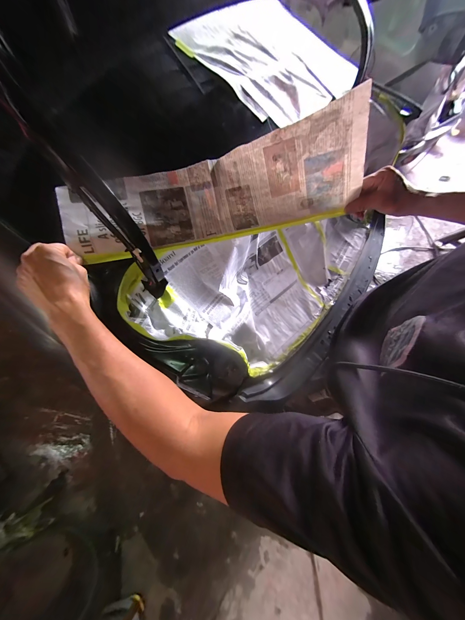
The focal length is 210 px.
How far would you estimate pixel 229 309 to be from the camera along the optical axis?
561 millimetres

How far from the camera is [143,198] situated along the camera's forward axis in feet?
1.346

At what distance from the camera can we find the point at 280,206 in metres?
0.434

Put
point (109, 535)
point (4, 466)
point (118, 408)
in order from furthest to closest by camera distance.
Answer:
point (4, 466)
point (109, 535)
point (118, 408)

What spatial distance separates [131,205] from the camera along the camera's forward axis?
404 millimetres

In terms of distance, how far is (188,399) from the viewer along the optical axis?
271mm

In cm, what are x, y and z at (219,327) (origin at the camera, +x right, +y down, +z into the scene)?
(-3.4, 4.5, 53.5)

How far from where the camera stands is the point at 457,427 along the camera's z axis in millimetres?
133

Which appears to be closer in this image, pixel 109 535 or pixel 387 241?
pixel 109 535

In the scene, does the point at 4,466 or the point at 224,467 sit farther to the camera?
the point at 4,466

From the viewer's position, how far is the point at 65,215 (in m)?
0.370

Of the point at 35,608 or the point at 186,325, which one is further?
the point at 35,608

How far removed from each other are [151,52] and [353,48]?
1.693 metres

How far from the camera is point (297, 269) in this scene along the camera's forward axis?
0.767 metres

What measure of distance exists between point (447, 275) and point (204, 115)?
588 millimetres

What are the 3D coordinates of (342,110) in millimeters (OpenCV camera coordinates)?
(174, -316, 325)

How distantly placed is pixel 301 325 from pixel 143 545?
4.405 ft

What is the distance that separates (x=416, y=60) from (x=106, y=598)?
321.5cm

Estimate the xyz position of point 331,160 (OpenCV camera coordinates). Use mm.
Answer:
(183, -275, 378)

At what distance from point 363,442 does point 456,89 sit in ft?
9.551

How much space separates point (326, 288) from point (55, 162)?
807mm

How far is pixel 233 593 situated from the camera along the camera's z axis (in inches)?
35.04

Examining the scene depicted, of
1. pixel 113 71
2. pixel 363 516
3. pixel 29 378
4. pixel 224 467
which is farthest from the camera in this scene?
pixel 29 378
